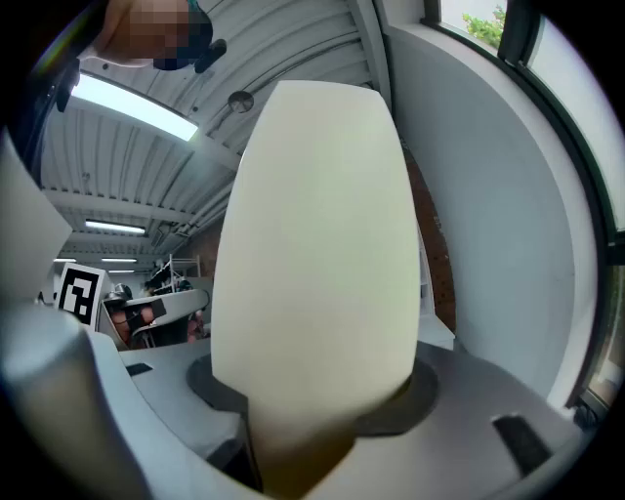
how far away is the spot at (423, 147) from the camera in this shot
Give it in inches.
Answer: ~40.2 inches
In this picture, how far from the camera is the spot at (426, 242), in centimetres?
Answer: ~121.0 centimetres
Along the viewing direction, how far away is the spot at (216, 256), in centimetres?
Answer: ~254.3 centimetres
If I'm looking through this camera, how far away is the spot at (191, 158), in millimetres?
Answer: ~1514 millimetres
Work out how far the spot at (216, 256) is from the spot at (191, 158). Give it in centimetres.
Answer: ~174.2 centimetres
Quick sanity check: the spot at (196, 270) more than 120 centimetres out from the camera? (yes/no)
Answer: yes
